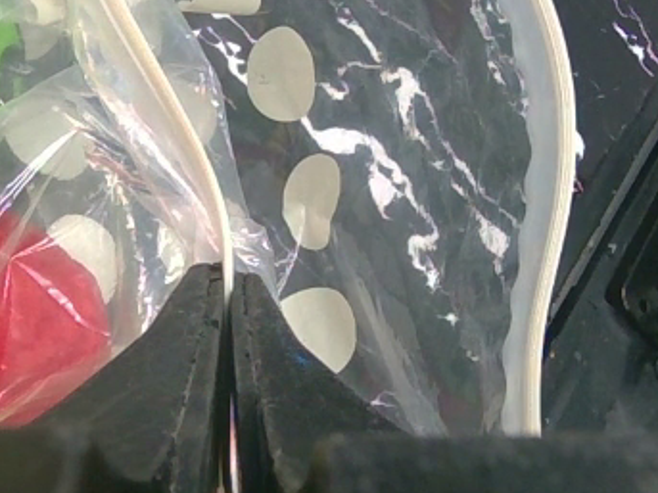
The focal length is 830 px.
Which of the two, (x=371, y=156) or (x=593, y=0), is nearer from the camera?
(x=371, y=156)

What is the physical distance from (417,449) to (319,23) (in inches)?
12.62

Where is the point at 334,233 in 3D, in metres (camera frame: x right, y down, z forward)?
(0.001, -0.006, 0.328)

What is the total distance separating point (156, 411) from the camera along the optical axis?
0.082 meters

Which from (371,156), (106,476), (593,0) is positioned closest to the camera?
(106,476)

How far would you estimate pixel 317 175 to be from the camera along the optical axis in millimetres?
328

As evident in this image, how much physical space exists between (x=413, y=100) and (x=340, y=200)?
5.9 cm

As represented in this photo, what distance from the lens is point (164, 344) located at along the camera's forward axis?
104 millimetres

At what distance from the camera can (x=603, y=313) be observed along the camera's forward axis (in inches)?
16.04

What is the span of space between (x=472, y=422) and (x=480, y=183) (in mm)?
101

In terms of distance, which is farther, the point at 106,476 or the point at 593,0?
the point at 593,0

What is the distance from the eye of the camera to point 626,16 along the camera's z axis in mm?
468

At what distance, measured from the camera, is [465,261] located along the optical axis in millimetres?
358

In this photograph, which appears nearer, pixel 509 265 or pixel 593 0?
pixel 509 265

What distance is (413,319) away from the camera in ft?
1.120

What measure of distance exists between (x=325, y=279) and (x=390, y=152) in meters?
0.064

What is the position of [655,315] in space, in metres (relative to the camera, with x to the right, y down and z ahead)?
(0.155, 0.032, 0.419)

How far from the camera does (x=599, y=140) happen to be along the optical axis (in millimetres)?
431

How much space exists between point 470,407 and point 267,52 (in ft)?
0.539

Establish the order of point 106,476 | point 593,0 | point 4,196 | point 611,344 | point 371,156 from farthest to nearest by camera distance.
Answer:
point 593,0 > point 611,344 > point 371,156 > point 4,196 > point 106,476

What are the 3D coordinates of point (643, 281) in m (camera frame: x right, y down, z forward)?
(0.150, 0.016, 0.420)

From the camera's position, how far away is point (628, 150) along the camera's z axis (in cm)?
44.3

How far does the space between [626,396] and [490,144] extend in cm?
13.5
